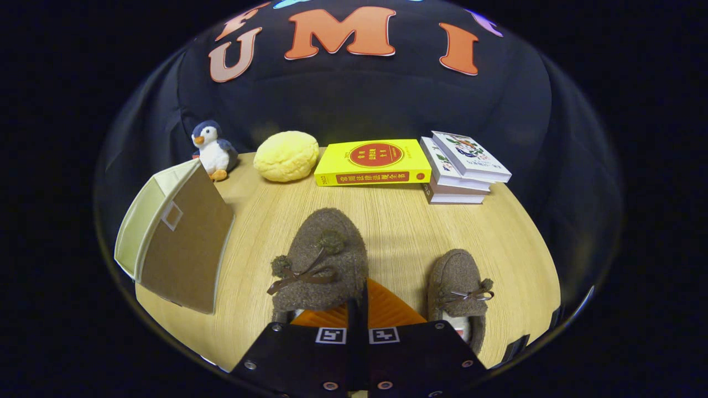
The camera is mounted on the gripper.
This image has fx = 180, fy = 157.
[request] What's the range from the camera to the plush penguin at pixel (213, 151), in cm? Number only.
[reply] 39.1
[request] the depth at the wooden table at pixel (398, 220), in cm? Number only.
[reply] 34.6
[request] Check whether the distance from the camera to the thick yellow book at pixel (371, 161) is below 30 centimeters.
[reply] no
